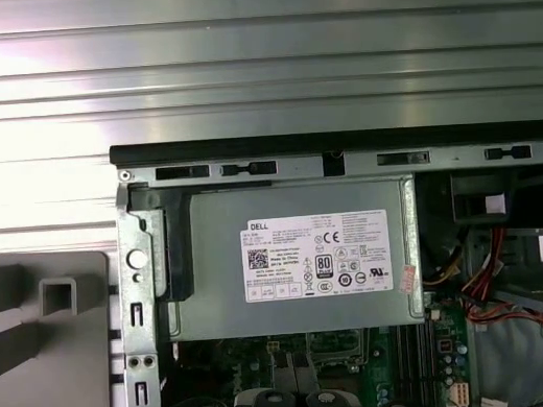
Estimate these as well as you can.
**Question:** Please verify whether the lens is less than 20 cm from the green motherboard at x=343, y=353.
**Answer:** no

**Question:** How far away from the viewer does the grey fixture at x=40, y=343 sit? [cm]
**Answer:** 35.5 cm

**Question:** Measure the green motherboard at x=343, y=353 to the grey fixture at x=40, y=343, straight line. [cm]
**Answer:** 26.6 cm

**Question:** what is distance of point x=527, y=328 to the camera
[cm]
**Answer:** 37.6 cm

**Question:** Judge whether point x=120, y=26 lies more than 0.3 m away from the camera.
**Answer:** yes

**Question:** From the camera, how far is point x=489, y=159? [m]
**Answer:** 0.215 m

